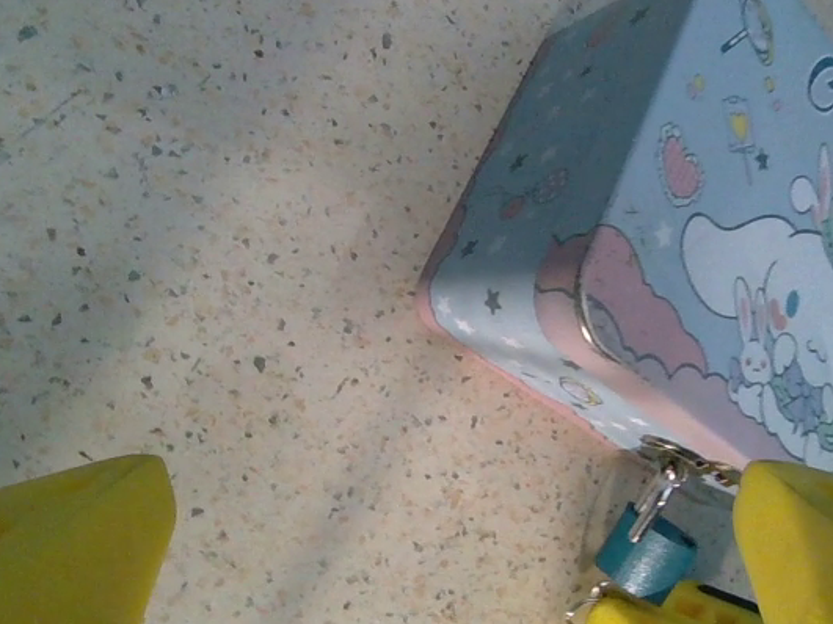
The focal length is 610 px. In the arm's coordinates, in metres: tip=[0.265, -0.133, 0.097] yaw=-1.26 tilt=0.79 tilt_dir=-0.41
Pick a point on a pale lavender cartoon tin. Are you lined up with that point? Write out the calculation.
Pale lavender cartoon tin: pixel (689, 246)
Going straight down, the gripper lands at: (276, 414)
Gap right in the picture ≈ 0.074 m
Gap up in the picture ≈ 0.044 m
Picture right, in the arm's axes = (cos(yaw), sin(yaw)) = (cos(-1.26), sin(-1.26)) = (0.306, -0.952)
Picture up, in the arm's axes = (-sin(yaw), cos(yaw)) = (0.952, 0.306)
Move = gap right × picture right + gap up × picture up = 0.074 × (0.306, -0.952) + 0.044 × (0.952, 0.306) = (0.065, -0.057) m
New position = tip + move = (0.265, -0.133) + (0.065, -0.057) = (0.330, -0.190) m
Length of the move = √(0.065² + (-0.057)²) = 0.086 m
Lined up (within 0.02 m)? 0.086 ≥ 0.02, so no
